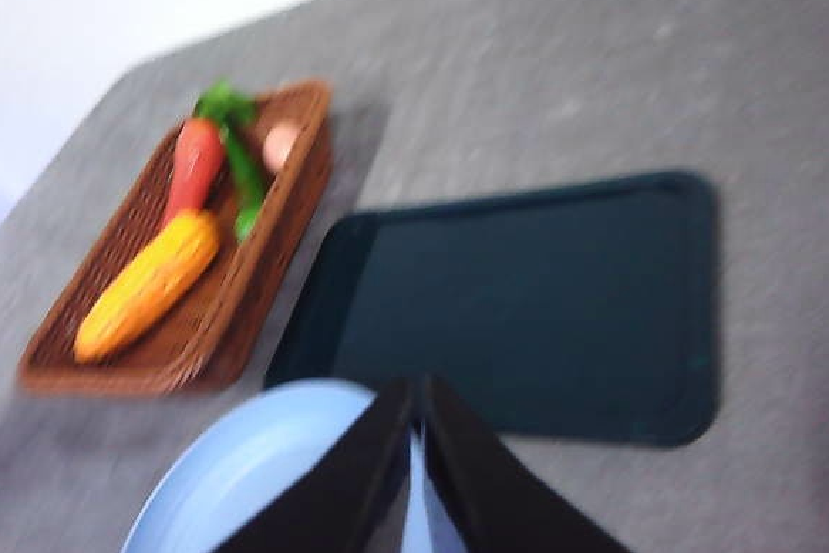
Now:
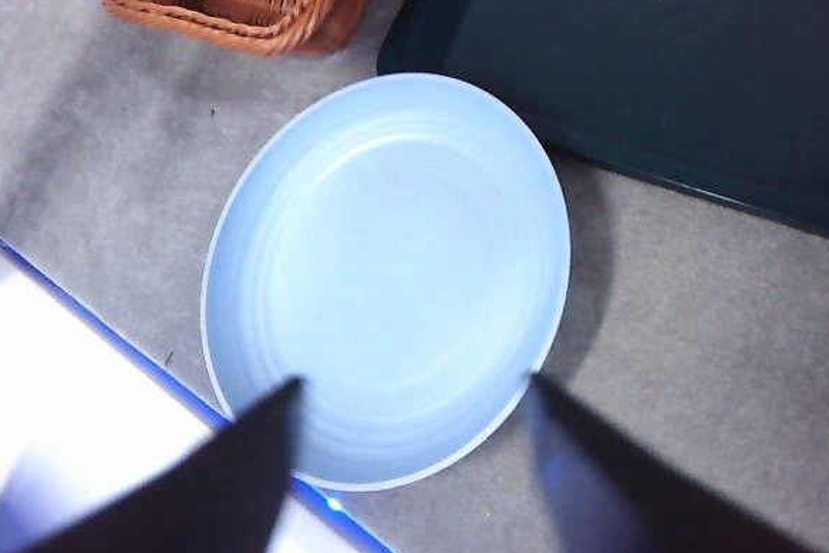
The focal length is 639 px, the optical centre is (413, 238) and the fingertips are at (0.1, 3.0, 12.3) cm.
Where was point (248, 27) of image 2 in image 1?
[145, 375]
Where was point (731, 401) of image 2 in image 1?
out of view
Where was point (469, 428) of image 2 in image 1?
out of view
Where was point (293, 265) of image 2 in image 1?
out of view
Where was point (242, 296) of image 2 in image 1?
out of view
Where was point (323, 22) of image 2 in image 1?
[209, 361]
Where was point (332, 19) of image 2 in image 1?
[218, 359]
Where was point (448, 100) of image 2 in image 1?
[326, 403]
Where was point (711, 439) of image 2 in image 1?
out of view
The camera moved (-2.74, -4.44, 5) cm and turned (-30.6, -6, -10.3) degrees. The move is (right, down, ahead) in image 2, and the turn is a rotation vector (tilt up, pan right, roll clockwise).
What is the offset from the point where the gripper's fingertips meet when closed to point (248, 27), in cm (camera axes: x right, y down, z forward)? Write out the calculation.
Same point in image 1: (145, 375)
Lens distortion: small
Corrected for the turn = (145, 375) rotated by (30.6, 6, 10.3) degrees = (222, -19)
Shift in y = -19 - 27 = -46 px
Pixels from centre = -19 - 238 = -257 px
Depth = (focal length * move down - pixels from centre * move ahead) / shift = (639 * (-4.44) - (-257) * 5) / (-46) = (-2837.16 - (-1285)) / (-46) = -1552.16 / (-46) = 33.7 cm
Right of the camera = (x - centre x) * depth / focal length = (248 - 413) * 33.7 / 639 = -8.7 cm
Down from the camera = (y - centre y) * depth / focal length = (27 - 238) * 33.7 / 639 = -11.1 cm
Offset = (right, down, depth) - fingertips = (-8.7, -11.1, 33.7) - (0.1, 3.0, 12.3) = (-8.8, -14.1, 21.4) cm
Would closing now pinch that exact spot? no
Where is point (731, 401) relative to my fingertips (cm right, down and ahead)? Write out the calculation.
Same point in image 1: out of view, so can't triangulate
Estimated depth: about 23.6 cm
Right of the camera = (x - centre x) * depth / focal length = (731 - 413) * 23.6 / 639 = 11.7 cm
Down from the camera = (y - centre y) * depth / focal length = (401 - 238) * 23.6 / 639 = 6.0 cm
Offset = (right, down, depth) - fingertips = (11.7, 6.0, 23.6) - (0.1, 3.0, 12.3) = (11.6, 3.0, 11.3) cm
Would closing now pinch that exact spot? no
